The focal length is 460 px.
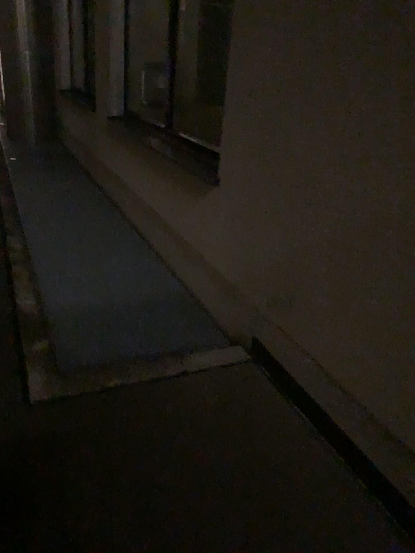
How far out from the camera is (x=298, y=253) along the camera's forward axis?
196 cm

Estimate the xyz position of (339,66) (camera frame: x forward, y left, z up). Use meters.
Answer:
(1.61, -0.47, 0.72)

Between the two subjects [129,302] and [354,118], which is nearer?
[354,118]

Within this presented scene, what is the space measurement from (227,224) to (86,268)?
4.03ft

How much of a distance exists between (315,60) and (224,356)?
145 centimetres

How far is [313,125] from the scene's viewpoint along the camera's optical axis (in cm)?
177

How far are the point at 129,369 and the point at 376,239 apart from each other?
4.30 feet

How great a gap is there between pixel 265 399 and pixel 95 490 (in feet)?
2.78

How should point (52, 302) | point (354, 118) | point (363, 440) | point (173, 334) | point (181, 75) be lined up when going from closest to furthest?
point (354, 118) < point (363, 440) < point (173, 334) < point (52, 302) < point (181, 75)

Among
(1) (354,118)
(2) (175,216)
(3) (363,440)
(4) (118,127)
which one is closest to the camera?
(1) (354,118)

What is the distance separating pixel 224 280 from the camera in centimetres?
265

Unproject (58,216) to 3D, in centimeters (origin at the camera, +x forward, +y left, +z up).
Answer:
(423, 137, 50)

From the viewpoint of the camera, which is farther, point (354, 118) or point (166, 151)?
point (166, 151)

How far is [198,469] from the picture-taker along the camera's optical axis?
173 cm

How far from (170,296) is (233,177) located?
95 cm

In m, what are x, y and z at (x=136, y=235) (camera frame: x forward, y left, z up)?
(4.01, 0.62, 0.31)

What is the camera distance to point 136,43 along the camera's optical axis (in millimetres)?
4691

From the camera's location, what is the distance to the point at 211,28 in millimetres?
3469

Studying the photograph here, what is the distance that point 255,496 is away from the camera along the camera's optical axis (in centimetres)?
163

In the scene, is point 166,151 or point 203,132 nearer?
point 166,151

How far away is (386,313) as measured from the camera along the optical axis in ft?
5.01

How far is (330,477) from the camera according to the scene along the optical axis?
1.73 meters

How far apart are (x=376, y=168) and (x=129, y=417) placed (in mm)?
1379
